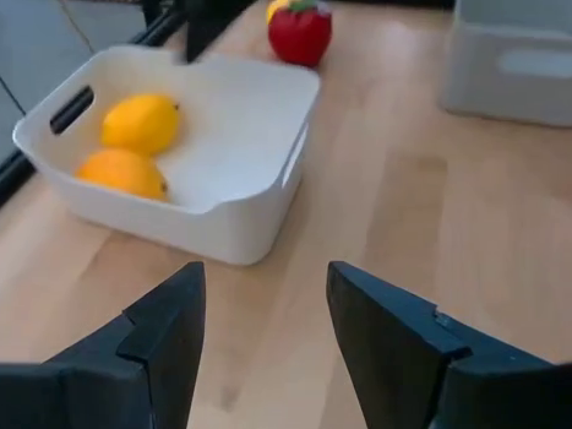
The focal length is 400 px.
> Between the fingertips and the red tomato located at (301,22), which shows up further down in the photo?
the fingertips
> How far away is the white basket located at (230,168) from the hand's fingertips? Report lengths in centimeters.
about 24.4 cm
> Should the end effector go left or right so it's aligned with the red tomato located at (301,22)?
right
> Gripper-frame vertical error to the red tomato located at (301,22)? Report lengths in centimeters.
10.4 cm up
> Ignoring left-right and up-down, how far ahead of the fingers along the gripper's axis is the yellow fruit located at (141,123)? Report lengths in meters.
about 0.244 m
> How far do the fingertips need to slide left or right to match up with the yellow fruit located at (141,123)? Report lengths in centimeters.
8.5 cm left
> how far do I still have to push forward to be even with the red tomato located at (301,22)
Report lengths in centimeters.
about 35.1 cm
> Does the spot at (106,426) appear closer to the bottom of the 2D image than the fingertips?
yes
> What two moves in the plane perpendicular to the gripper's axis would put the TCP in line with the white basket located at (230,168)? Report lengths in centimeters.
1.0 cm left and 2.3 cm down
